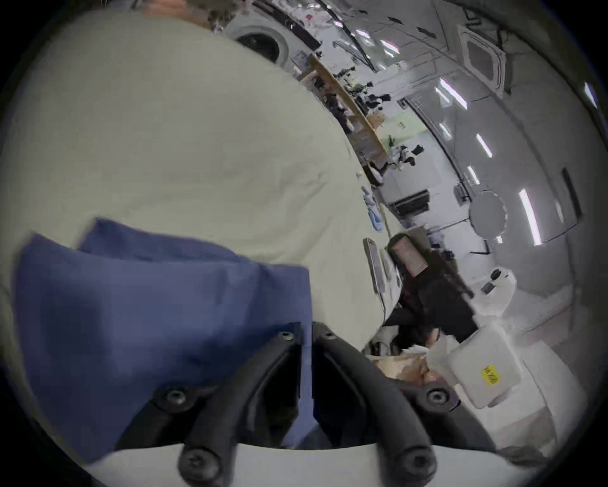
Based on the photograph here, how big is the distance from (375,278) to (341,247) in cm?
16.7

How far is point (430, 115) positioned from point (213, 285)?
27.283 feet

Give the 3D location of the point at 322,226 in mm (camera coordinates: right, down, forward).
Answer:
(33, -31, 326)

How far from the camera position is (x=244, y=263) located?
0.15 meters

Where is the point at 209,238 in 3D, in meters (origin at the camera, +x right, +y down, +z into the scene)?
(-0.088, -0.005, 0.153)

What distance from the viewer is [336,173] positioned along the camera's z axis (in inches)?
19.54

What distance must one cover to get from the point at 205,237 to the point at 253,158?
149 millimetres

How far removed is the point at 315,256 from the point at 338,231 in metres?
0.12

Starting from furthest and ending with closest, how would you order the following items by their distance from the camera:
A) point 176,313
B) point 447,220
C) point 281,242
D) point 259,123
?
point 447,220 → point 259,123 → point 281,242 → point 176,313

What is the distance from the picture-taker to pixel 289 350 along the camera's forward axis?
0.08 m

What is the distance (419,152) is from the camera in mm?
3034

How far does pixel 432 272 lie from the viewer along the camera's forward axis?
147 millimetres

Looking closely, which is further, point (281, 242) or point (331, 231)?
point (331, 231)

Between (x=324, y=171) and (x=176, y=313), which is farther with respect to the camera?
(x=324, y=171)

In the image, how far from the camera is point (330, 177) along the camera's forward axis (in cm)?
44.8

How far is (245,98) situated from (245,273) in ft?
1.15

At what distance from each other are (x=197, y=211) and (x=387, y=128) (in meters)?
5.51

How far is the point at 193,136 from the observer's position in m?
0.17

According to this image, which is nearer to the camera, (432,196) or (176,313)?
(176,313)

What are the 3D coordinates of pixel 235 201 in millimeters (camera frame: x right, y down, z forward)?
(-78, -48, 191)

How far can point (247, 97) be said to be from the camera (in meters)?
0.28

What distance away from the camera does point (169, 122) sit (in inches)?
5.48

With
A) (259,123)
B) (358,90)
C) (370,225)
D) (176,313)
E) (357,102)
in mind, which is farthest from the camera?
(358,90)
